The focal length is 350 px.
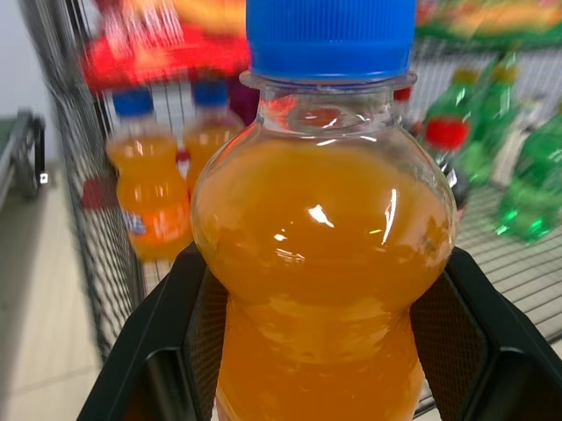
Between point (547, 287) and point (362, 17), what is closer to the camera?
point (362, 17)

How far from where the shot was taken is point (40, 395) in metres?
0.244

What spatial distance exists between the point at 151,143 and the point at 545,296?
39.3 cm

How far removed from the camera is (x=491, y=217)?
436 mm

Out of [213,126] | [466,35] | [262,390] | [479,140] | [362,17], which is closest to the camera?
[362,17]

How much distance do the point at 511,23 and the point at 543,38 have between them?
0.071 feet

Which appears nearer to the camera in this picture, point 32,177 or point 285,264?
point 285,264

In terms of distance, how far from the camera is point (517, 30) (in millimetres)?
215

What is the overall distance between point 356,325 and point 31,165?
497 mm

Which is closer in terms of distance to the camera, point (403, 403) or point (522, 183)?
point (403, 403)

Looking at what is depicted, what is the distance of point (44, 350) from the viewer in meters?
0.270

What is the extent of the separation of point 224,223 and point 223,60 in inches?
3.87

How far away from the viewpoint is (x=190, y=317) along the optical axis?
63 millimetres

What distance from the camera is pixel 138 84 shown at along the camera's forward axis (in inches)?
5.19

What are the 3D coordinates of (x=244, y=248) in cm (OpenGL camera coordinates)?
(-0.7, -0.7, -6.4)

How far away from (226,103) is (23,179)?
0.956 feet

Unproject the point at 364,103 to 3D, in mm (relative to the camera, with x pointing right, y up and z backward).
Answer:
(15, 20, -63)

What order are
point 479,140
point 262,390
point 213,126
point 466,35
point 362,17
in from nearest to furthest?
point 362,17 → point 262,390 → point 466,35 → point 213,126 → point 479,140

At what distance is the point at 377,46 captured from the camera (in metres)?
0.057

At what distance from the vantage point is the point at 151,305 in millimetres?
66

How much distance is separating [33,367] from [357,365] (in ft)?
0.938

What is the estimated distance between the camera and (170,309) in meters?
0.064

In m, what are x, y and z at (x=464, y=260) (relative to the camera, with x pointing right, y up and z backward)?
(0.040, -0.011, -0.076)
